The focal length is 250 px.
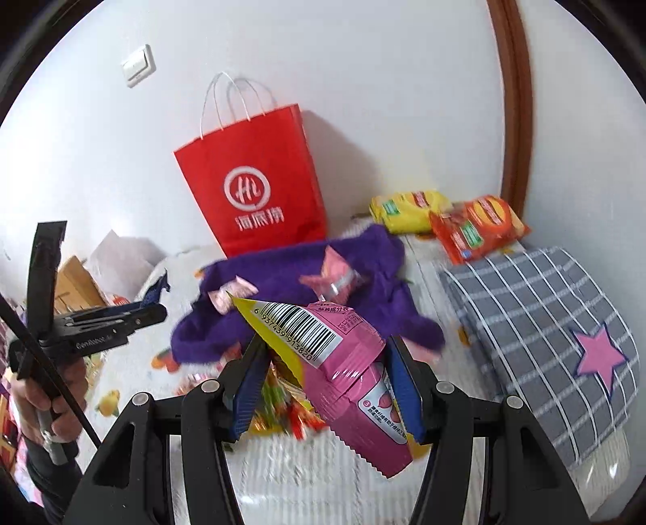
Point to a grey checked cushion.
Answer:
(545,322)

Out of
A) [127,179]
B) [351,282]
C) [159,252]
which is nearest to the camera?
[351,282]

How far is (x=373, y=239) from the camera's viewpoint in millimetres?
420

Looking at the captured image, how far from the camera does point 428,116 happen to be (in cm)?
41.3

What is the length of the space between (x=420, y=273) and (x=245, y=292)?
29.6 cm

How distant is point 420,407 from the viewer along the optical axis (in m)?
0.066

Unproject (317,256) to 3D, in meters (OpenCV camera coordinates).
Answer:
(-0.019, -0.033, 0.443)

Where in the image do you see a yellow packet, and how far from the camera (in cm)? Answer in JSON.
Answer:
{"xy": [408, 209], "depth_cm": 45.2}

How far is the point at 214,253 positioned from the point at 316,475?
535 mm

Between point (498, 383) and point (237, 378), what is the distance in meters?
0.266

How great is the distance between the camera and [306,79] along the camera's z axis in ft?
1.205

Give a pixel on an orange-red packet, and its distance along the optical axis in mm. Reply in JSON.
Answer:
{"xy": [480, 225], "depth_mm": 366}

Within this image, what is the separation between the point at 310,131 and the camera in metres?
0.444

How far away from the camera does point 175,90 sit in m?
0.343

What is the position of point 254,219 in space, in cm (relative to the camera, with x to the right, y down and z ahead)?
(-13.9, -10.5, 45.0)

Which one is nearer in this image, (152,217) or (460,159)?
(460,159)

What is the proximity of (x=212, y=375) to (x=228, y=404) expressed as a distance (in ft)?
0.977

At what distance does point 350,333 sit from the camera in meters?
0.100

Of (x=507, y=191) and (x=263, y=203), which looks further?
(x=507, y=191)

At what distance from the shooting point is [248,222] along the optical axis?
1.493 ft
